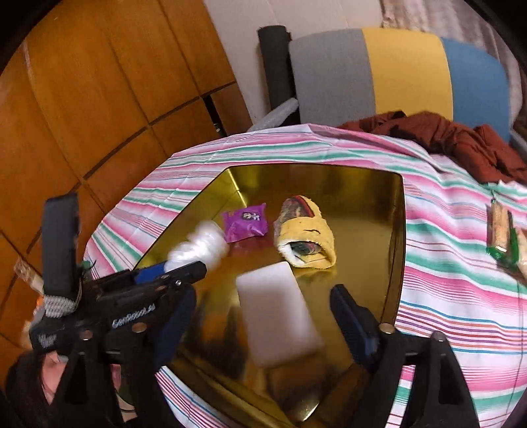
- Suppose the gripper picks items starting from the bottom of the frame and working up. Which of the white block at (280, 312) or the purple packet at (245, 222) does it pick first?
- The white block
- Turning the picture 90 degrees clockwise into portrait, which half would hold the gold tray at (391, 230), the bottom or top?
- Bottom
